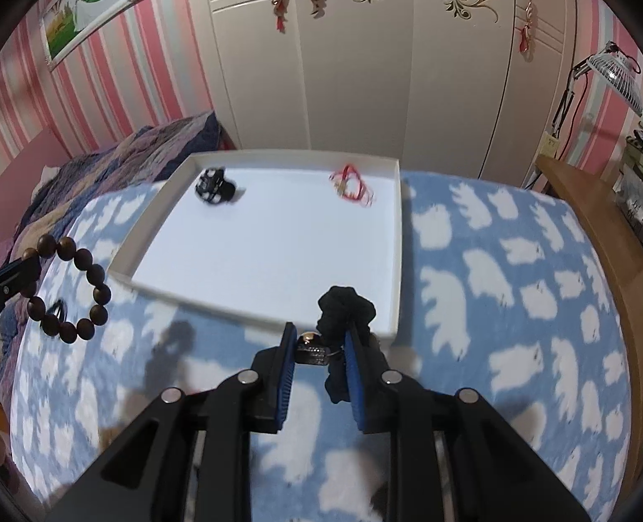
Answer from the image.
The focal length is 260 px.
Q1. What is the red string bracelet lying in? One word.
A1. Tray

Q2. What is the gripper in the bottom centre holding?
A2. A black scrunchie

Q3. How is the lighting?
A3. The scene is evenly lit and clear, with soft shadows on the table.

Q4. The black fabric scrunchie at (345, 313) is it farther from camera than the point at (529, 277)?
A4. no

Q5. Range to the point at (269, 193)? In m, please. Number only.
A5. 0.341

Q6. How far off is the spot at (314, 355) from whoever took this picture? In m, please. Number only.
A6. 0.113

